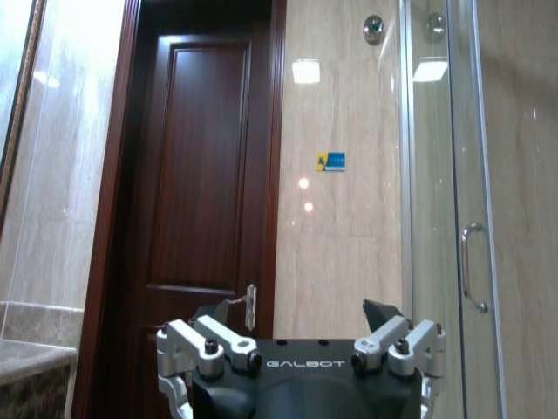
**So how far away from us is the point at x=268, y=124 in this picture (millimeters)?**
1286 millimeters.

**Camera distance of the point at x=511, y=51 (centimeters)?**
121.9 centimeters.

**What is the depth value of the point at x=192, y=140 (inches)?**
56.3 inches.

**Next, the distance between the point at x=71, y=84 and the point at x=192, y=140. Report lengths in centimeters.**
64.8 centimeters.

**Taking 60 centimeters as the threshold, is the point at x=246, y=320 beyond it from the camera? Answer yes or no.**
Yes.

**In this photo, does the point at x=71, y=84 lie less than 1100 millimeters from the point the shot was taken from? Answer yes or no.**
No.

